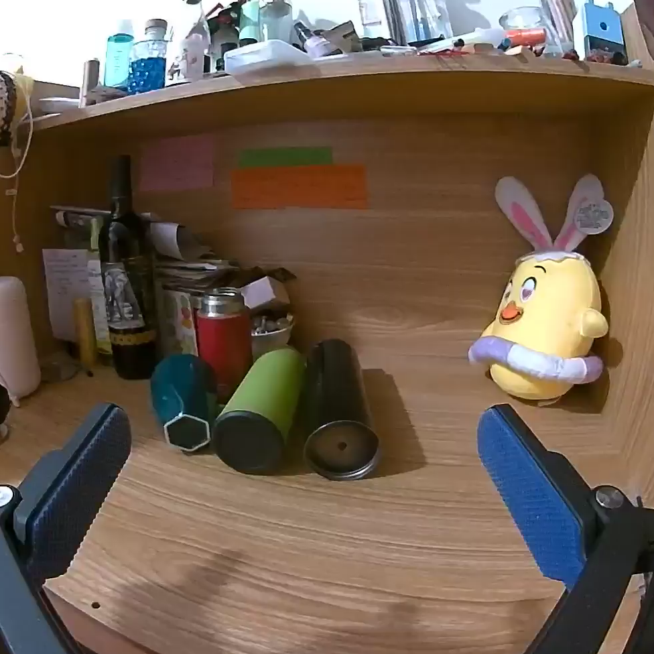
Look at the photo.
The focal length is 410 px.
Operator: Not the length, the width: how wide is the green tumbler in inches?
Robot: 2.3 inches.
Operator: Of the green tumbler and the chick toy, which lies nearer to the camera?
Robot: The green tumbler.
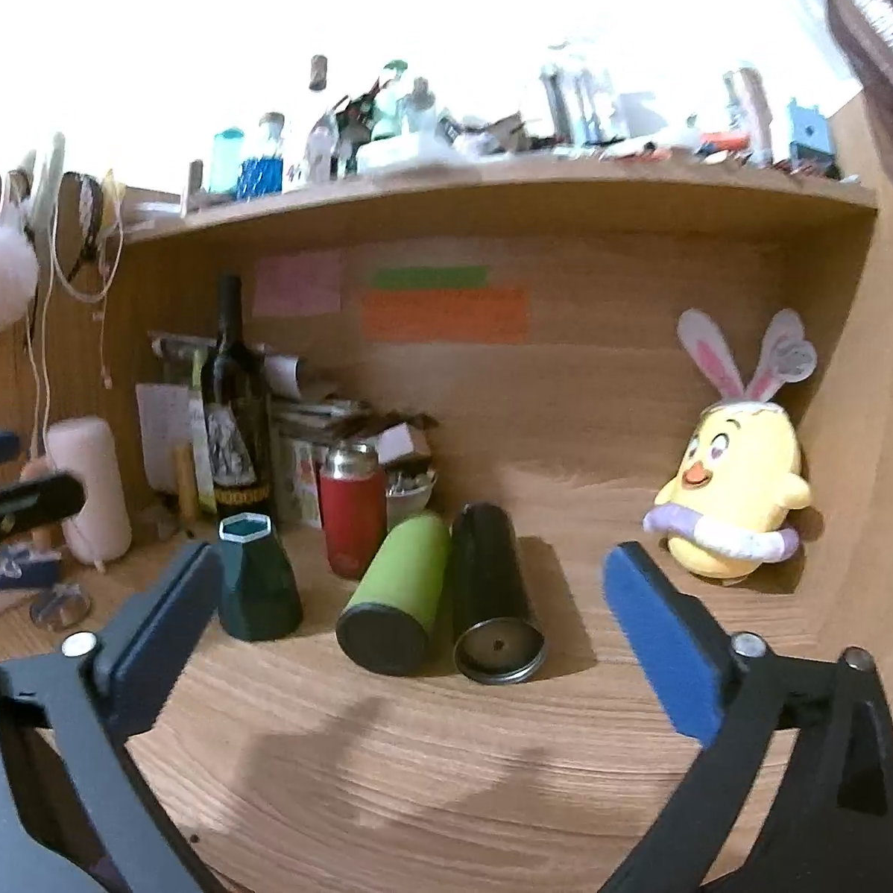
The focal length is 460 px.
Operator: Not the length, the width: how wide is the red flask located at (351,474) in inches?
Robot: 2.4 inches.
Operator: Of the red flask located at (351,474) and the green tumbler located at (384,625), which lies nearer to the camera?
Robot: The green tumbler.
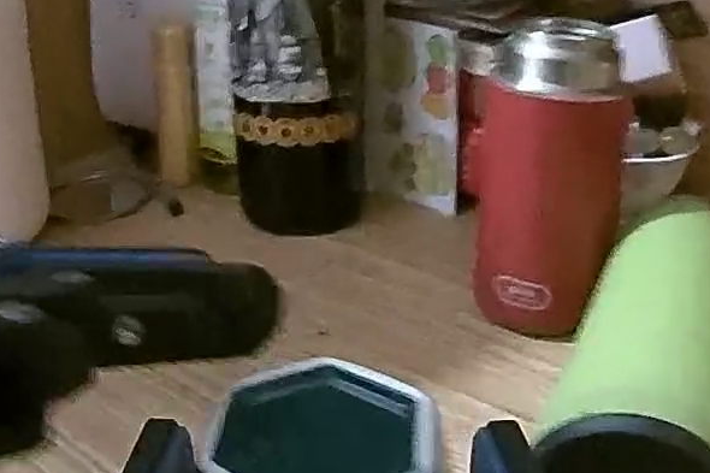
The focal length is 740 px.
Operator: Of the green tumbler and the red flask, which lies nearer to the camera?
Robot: The green tumbler.
